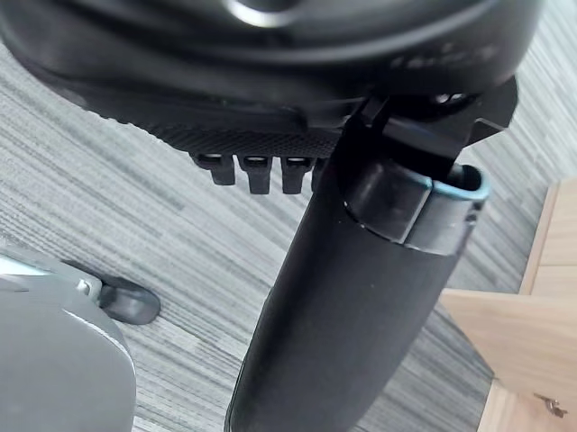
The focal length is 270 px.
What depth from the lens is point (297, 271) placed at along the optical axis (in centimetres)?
6.2

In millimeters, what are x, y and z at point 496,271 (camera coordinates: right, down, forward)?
(676, 145, 922)

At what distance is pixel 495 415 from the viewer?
0.819 meters

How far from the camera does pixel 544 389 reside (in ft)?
2.417

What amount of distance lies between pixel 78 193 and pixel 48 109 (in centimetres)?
16.5

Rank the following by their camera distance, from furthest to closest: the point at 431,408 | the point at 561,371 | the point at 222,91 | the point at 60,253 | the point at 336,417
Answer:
the point at 431,408 → the point at 561,371 → the point at 60,253 → the point at 336,417 → the point at 222,91

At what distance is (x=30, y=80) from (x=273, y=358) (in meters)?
0.708

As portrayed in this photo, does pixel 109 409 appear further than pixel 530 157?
No

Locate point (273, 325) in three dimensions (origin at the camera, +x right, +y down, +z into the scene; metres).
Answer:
(-0.006, 0.024, 0.067)

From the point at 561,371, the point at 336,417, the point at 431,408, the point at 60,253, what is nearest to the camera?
the point at 336,417

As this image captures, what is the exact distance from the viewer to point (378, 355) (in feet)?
0.203

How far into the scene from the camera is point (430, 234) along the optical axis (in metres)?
0.050

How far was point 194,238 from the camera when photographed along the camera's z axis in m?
0.562

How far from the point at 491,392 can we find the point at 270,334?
44.47 inches

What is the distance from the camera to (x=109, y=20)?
0.114 feet

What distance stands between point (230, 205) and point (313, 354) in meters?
0.563

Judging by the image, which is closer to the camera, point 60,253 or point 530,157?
point 60,253

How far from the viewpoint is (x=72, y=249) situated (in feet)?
1.585

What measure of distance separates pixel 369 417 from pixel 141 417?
0.526 metres

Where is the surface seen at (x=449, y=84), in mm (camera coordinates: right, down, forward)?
(25, -25, 45)

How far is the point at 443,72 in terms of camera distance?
4.4 centimetres

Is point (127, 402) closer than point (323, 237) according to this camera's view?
No

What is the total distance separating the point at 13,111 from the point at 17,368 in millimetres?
544
